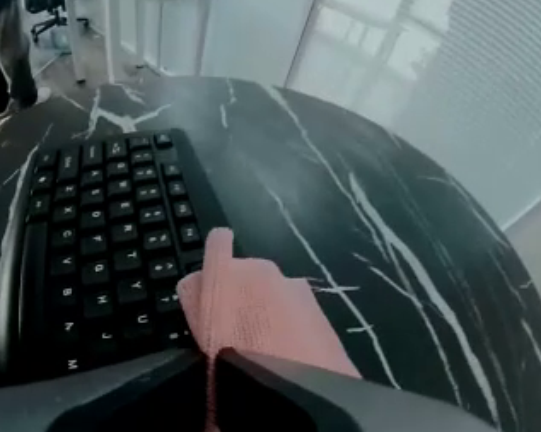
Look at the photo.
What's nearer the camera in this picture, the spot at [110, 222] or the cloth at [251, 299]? the cloth at [251, 299]
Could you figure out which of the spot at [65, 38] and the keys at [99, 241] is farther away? the spot at [65, 38]
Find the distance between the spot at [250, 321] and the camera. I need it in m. 0.116 meters
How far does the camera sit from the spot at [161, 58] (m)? 1.589 meters
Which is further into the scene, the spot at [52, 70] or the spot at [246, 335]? the spot at [52, 70]
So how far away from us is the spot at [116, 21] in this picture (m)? 0.822 meters
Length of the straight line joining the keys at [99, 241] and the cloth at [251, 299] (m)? 0.095 meters
